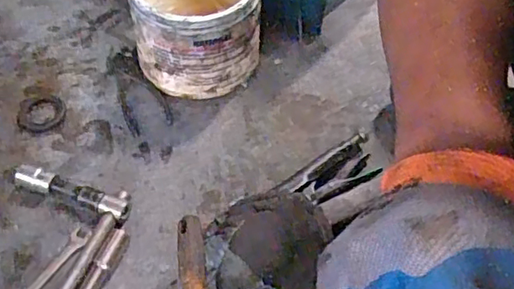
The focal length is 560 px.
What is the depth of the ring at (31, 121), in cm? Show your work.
Opposite edges: (16, 115), (65, 115)
Real size ≈ 5.9 cm
Apparent size = 65 − 16 = 49 px
Depth = focal length × real size / apparent size = 560 × 5.9 / 49 = 67.4 cm
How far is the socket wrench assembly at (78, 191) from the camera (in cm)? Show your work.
Opposite edges: (13, 173), (129, 210)
Real size ≈ 13.0 cm
Apparent size = √((129 − 13)² + (210 − 173)²) = 122 px
Depth = focal length × real size / apparent size = 560 × 13.0 / 122 = 59.7 cm
